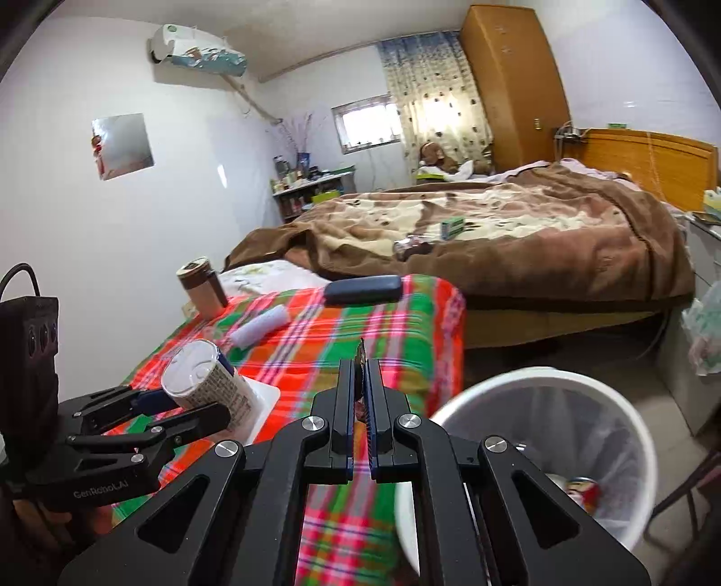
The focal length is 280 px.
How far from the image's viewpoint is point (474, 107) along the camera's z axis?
1926 millimetres

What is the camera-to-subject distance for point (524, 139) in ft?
4.75

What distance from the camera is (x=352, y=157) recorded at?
2.53 meters

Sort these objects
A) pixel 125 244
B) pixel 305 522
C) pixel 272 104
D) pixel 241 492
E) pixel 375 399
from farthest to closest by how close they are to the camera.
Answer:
pixel 272 104 > pixel 125 244 > pixel 305 522 > pixel 375 399 > pixel 241 492

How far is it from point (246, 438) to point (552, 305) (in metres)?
0.70

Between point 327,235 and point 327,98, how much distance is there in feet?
6.90

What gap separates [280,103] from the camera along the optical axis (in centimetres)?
230.8

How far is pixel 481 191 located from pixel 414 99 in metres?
1.45

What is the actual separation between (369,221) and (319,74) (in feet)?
7.26

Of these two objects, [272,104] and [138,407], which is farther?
[272,104]

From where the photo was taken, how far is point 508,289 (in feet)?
1.90

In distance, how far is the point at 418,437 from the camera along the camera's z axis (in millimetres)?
70

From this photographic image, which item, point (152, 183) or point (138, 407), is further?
point (152, 183)

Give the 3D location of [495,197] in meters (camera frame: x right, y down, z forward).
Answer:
(0.705, -0.504, 1.177)

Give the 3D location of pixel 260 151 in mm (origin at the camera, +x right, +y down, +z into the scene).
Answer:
(-865, -1393, 2251)

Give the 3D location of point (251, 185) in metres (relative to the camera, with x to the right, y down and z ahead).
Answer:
(-0.867, -0.977, 2.126)

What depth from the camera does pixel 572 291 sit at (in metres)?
0.53

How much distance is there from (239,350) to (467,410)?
357 millimetres

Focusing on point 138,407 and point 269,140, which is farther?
point 269,140

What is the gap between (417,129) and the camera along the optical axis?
86.71 inches

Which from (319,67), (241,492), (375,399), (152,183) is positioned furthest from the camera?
(319,67)

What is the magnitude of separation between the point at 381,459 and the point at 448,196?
154.4 cm

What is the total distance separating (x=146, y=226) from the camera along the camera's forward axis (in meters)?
1.18
